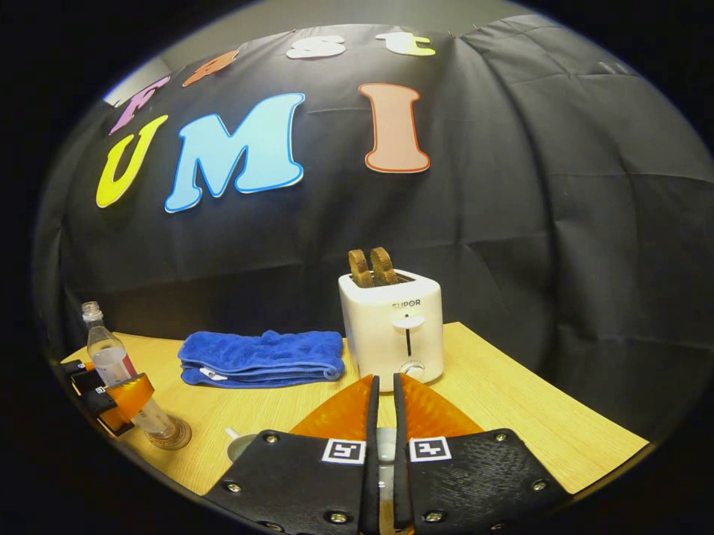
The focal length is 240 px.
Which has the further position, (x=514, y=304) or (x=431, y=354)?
(x=514, y=304)

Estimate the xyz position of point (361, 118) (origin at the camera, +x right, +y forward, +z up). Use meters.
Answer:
(0.000, 0.442, 0.382)

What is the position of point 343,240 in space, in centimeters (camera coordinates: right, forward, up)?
(-2.8, 47.0, 6.1)

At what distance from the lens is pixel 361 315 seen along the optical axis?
264 mm

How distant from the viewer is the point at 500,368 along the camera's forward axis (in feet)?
0.894

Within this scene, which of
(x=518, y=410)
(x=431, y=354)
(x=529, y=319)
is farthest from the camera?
(x=529, y=319)

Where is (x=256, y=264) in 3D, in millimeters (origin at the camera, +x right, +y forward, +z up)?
(-200, 444, 7)

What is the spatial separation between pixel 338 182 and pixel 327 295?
0.850ft

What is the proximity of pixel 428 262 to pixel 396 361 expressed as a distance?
29.6 centimetres

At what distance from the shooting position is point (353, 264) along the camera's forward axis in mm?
365

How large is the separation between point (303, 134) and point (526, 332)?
0.684 m

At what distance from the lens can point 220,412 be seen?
22.7 centimetres

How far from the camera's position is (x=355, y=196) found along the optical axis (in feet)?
1.516

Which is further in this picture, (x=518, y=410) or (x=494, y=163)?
(x=494, y=163)

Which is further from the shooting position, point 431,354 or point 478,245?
point 478,245

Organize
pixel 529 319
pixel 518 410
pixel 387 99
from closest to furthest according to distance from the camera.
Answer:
pixel 518 410 < pixel 529 319 < pixel 387 99

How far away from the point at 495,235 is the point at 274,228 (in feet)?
1.502

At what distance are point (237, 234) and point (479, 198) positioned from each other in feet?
1.716

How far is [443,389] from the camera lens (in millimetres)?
258

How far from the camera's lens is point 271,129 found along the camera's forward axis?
0.408 m

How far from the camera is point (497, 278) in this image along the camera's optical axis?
457 millimetres

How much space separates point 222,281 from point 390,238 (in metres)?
0.364

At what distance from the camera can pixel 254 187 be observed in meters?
0.419
